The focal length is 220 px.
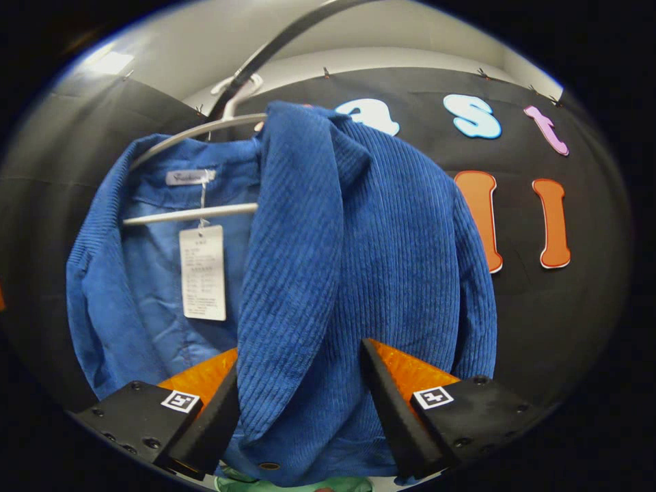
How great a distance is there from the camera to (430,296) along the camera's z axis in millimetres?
135

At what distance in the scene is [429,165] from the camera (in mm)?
152

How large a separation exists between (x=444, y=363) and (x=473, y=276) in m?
0.08

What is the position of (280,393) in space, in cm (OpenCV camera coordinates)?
(-2.1, 8.1, 8.3)

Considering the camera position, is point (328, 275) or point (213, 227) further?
point (213, 227)

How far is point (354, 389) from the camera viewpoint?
0.12 meters

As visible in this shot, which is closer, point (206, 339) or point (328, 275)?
point (328, 275)

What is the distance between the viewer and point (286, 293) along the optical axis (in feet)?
0.32

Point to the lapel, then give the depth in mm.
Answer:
(290, 274), 101 mm

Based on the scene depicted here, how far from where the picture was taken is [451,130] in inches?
20.51

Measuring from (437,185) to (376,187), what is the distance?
5.0cm

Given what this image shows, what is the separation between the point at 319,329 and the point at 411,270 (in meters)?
0.08

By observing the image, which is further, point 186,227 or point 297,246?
point 186,227

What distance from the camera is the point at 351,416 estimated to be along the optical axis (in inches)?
4.46

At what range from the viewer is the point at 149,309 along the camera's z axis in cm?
15.1

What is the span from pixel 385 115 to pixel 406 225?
0.69 m

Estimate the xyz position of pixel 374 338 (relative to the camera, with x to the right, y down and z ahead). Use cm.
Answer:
(3.2, 6.9, 13.2)

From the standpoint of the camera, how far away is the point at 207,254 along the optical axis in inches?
6.92
